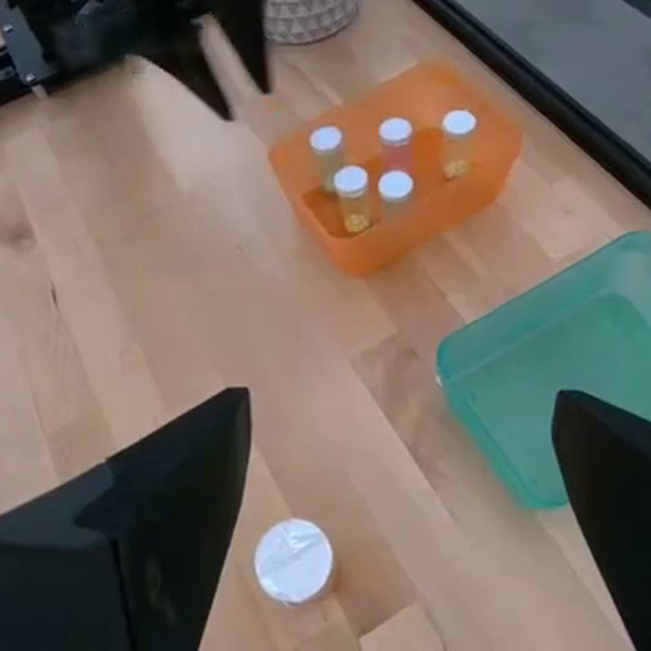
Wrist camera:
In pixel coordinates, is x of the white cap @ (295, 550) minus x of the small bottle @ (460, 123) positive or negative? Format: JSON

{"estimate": "negative"}

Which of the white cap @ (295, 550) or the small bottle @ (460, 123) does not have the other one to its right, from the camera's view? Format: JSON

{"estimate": "the small bottle"}

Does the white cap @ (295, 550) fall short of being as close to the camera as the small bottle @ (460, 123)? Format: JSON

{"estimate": "no"}

